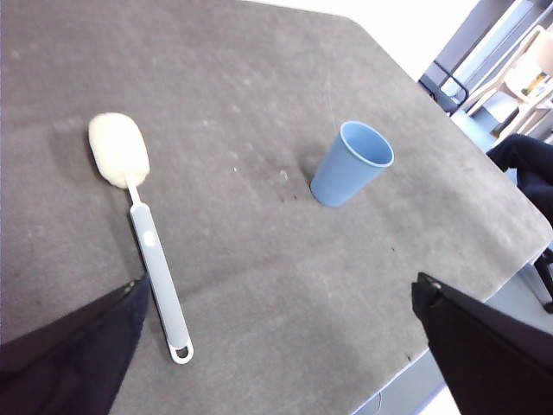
The spot at <358, 172> from the spot at <311, 51>, distance? Give it in centimetres. Leave out the unit.
=> 47.7
how far apart the spot at <333, 99> and the spot at <238, 86>
Give it in centimetres. Leave out the unit.
=> 21.1
Is it the spot at <238, 86> or the spot at <308, 257> that's closer to the camera?
=> spot at <308, 257>
